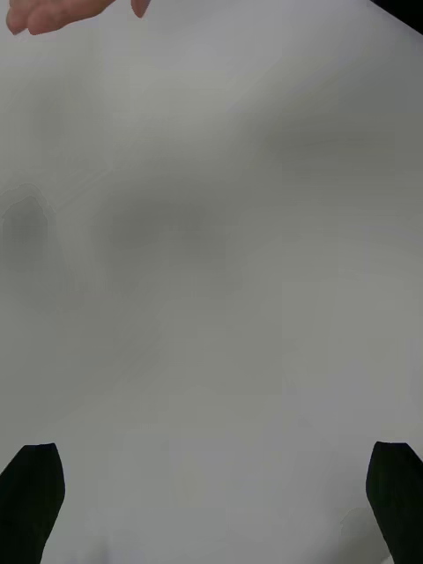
Operator: How far would I have to move to get from the surface at (x=152, y=241) to the surface at (x=247, y=40) in a straight line in cm?
Robot: A straight line from the surface at (x=152, y=241) to the surface at (x=247, y=40) would be 27.9 centimetres long.
Operator: Is the surface at (x=89, y=452) less than 70 centimetres away from where the picture was taken? Reply YES or NO.
Robot: YES
Operator: What is the depth value of the surface at (x=196, y=160) in cm?
Robot: The surface at (x=196, y=160) is at a depth of 40.1 centimetres.
Operator: Judging from the image, how far is the surface at (x=89, y=452) from the surface at (x=111, y=110) in cm?
Robot: As the crow flies, the surface at (x=89, y=452) to the surface at (x=111, y=110) is 40.9 centimetres.
